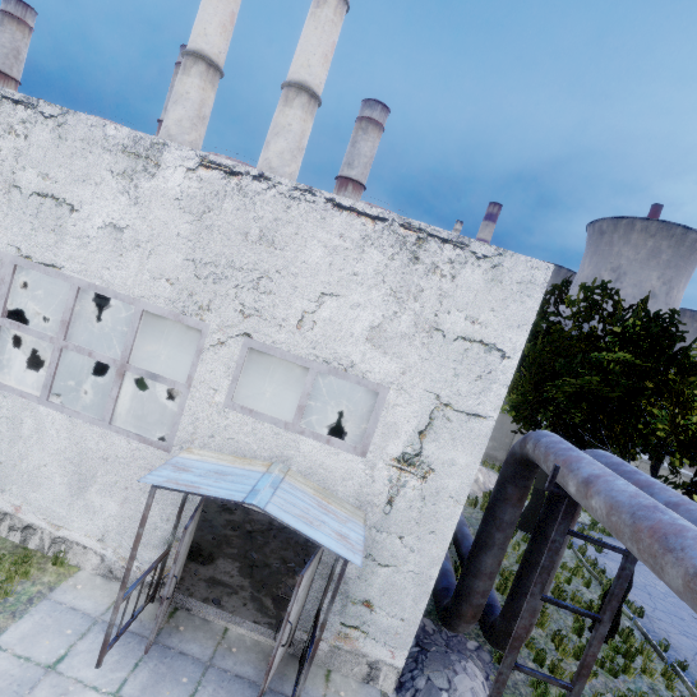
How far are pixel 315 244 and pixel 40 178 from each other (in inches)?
204

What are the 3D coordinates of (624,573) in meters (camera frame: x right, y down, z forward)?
(3.81, 3.10, 5.69)

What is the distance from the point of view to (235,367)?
7274 millimetres

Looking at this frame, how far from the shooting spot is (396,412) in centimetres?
705

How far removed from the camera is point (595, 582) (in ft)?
47.2

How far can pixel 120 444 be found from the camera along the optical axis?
24.7 feet

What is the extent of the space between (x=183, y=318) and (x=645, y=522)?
7060 millimetres

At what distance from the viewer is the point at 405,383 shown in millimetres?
7002

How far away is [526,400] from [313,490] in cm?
859

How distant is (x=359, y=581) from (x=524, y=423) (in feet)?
27.0

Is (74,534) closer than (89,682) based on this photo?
No

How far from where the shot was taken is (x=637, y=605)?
13793mm

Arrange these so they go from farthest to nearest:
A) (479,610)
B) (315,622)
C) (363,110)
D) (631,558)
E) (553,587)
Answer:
(363,110) → (553,587) → (479,610) → (315,622) → (631,558)

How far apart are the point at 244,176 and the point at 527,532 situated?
16.8 metres

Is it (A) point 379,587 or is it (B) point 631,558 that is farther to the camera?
(A) point 379,587

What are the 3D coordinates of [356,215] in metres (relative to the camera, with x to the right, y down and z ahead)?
(0.14, -2.26, 6.87)

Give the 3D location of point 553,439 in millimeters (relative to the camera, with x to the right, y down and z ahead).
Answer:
(3216, 1426, 6439)

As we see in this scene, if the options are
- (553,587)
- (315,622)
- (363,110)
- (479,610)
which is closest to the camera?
(315,622)

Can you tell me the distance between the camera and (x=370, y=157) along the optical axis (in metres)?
72.5

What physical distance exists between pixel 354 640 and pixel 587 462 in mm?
5204

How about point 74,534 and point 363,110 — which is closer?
point 74,534

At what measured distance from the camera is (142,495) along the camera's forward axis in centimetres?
756

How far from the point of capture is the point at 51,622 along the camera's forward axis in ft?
21.6
